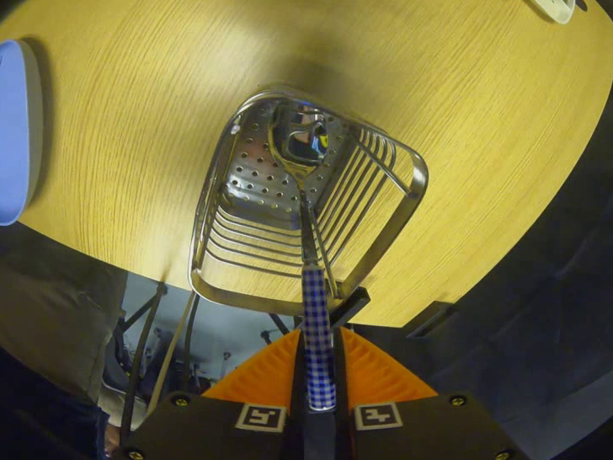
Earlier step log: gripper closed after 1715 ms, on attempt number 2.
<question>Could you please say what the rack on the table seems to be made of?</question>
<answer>It seems to be made of shiny metal, perhaps stainless steel.</answer>
<question>The spoon @ 318,315 is less than 28 cm from camera, true? Yes or no?</question>
<answer>Yes</answer>
<question>Depth of the surface at 251,225 from the viewer? Answer in a sentence.</question>
<answer>The depth is 22.8 cm.</answer>
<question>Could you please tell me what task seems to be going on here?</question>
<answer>The gripper seems to be placing a spoon into a metal rack or lifting it out.</answer>
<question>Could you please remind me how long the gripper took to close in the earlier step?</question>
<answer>1715 ms</answer>
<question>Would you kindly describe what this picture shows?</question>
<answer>An orange-fingered gripper holds a utensil with a blue checkered handle over a metal rack on a wooden table, with part of a light blue object at the left edge.</answer>
